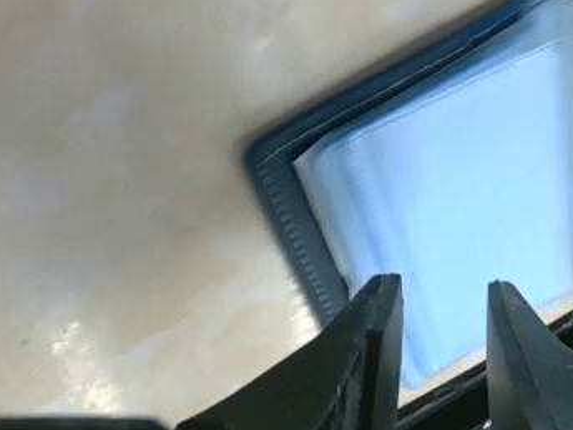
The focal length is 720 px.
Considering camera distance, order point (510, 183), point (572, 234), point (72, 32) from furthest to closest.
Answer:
1. point (572, 234)
2. point (510, 183)
3. point (72, 32)

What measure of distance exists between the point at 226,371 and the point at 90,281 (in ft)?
0.154

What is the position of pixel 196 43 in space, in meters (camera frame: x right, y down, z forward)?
(-0.016, -0.032, 0.139)

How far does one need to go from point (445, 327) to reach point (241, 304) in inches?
2.41

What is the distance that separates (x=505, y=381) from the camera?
0.087 m

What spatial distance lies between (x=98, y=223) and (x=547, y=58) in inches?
4.19

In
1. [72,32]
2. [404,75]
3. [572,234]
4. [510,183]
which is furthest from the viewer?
[572,234]

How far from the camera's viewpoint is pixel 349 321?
0.115m

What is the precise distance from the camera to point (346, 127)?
0.155 m

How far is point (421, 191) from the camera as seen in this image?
169 millimetres

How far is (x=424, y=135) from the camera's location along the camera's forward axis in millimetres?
160

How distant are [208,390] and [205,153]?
0.067 meters

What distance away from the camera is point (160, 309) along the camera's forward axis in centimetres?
16.7

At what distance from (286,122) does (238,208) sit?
22mm

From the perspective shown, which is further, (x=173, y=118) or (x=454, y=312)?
(x=454, y=312)

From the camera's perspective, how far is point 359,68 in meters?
0.157

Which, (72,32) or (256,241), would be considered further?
(256,241)

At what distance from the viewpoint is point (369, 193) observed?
0.536 ft

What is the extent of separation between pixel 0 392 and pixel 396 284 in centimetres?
8.4

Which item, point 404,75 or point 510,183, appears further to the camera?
point 510,183

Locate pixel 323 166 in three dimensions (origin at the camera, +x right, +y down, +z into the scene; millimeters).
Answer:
(8, -10, 156)

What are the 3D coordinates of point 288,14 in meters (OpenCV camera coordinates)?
(0.001, -0.039, 0.143)

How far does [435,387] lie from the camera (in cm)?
24.4
